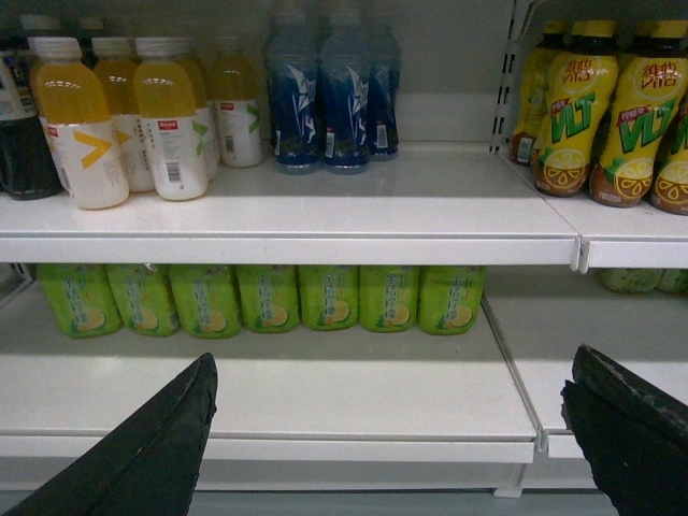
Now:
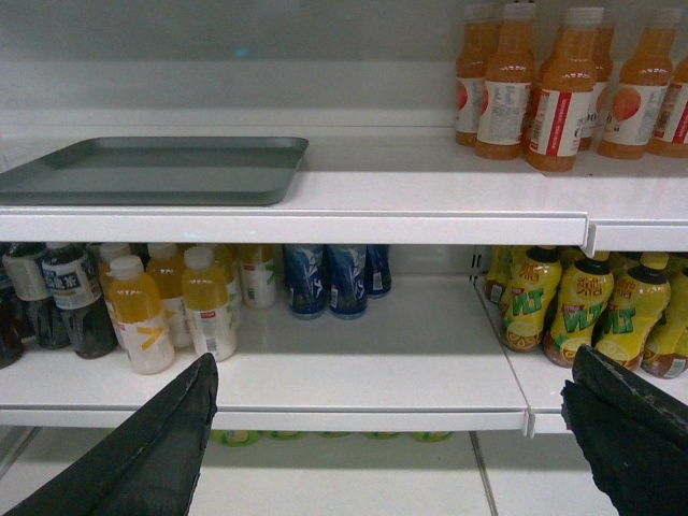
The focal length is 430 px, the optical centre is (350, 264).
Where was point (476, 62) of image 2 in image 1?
out of view
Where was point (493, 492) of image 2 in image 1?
[525, 382]
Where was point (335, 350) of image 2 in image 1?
[331, 194]
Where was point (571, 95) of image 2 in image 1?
out of view
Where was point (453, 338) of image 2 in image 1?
[475, 186]
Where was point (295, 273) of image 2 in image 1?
[281, 106]
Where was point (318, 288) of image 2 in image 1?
[311, 131]
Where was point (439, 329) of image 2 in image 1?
[457, 181]
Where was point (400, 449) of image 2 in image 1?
[409, 343]
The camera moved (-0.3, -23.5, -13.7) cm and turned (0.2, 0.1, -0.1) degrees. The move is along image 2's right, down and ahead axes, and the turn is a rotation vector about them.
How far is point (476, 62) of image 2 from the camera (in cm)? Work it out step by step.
Match in image 1: out of view, so can't triangulate
Depth by eye ≈ 63.1 cm
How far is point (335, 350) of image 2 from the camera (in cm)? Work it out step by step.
Match in image 1: (331, 194)
Lens distortion: small
Without the rotation = (331, 194) rotated by (-0.2, -0.1, 0.1) degrees = (330, 196)
Parallax in y = 196 - 350 = -154 px
Pixels from centre = 196 - 264 = -68 px
Depth = (focal length * move down - pixels from centre * move ahead) / parallax = (430 * (-23.5) - (-68) * (-13.7)) / (-154) = (-10105 - 931.6) / (-154) = -11036.6 / (-154) = 71.7 cm
